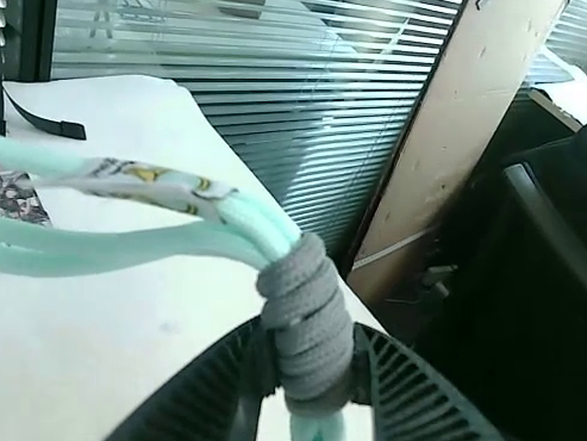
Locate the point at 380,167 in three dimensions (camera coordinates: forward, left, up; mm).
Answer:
(1245, -203, 124)

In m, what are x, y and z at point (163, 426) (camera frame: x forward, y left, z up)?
(0.094, 0.022, -0.036)

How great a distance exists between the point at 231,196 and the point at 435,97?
1.00m

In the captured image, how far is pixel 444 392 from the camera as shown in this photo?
0.330 ft

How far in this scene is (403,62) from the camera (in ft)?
3.45

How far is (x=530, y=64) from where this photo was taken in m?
1.19

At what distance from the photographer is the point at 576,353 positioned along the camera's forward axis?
1.891 feet

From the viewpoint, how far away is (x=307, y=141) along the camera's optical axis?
1056 millimetres

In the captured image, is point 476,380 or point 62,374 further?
point 476,380

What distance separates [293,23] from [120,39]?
273 mm

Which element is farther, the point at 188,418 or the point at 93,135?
the point at 93,135

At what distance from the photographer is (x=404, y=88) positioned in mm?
1107

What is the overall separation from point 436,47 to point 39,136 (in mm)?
777

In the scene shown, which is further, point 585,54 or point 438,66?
point 585,54

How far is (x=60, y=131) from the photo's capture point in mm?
605

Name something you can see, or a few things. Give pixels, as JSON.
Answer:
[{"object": "grey cord wrap", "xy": [303, 296]}]

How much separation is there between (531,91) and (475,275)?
0.84 meters

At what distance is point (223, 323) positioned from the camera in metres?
0.50
